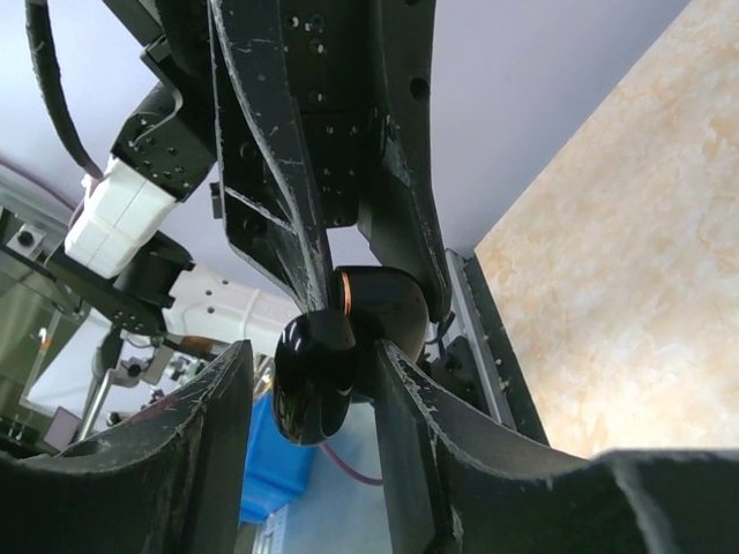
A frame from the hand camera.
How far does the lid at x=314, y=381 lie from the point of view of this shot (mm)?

135 millimetres

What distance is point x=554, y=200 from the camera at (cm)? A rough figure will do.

61 centimetres

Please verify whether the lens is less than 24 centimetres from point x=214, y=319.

no

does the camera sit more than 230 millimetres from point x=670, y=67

yes

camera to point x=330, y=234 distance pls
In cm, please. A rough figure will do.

79 centimetres

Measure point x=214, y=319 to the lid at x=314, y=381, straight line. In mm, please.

367 millimetres

